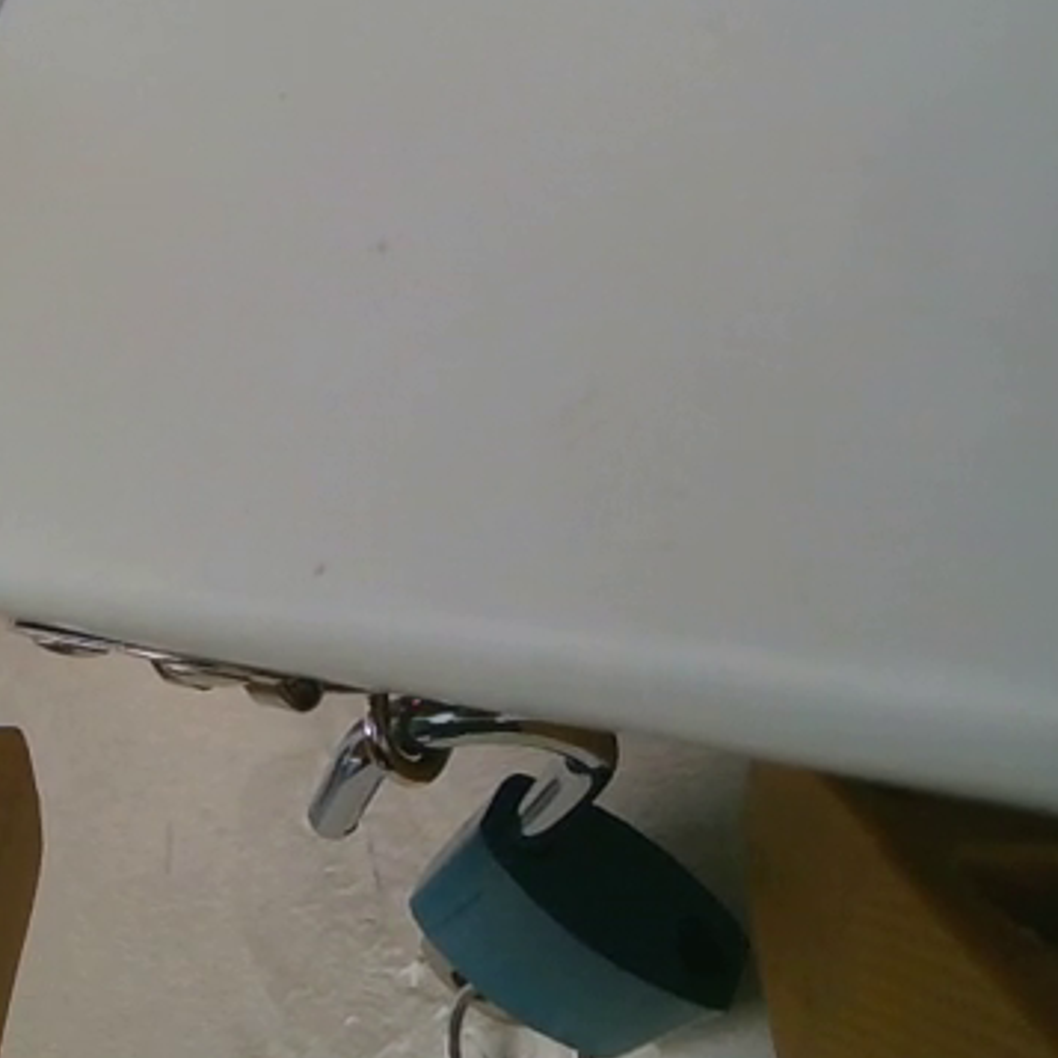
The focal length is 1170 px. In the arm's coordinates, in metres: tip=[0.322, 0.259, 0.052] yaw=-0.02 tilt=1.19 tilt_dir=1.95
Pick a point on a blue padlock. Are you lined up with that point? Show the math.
Blue padlock: pixel (582, 914)
Spot straight below the gripper: (548, 818)
Gap right in the image ≈ 0.001 m
Gap up in the image ≈ -0.008 m
Image right, in the arm's axes = (cos(yaw), sin(yaw)) = (cos(-0.02), sin(-0.02)) = (1.000, -0.020)
Image up, in the arm's axes = (-sin(yaw), cos(yaw)) = (0.020, 1.000)
Move = gap right * image right + gap up * image up = 0.001 * (1.000, -0.020) + (-0.008) * (0.020, 1.000) = (0.001, -0.008) m
New position = tip + move = (0.322, 0.259) + (0.001, -0.008) = (0.323, 0.251) m
Length of the move = sqrt(0.001^2 + (-0.008)^2) = 0.008 m
Lined up (within 0.02 m)? 0.008 < 0.02, so yes
